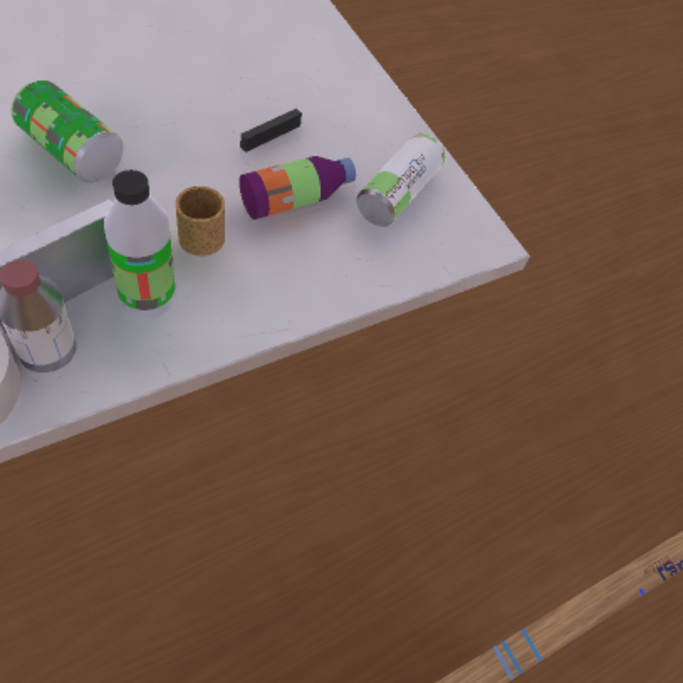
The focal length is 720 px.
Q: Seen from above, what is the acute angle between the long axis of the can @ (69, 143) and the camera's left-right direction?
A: 41°
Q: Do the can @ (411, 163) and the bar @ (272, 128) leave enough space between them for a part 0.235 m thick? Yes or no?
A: no
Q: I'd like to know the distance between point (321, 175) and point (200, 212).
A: 0.145 m
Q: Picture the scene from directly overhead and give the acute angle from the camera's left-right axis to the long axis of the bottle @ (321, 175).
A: 27°
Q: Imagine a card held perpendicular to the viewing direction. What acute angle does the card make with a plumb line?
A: 57°
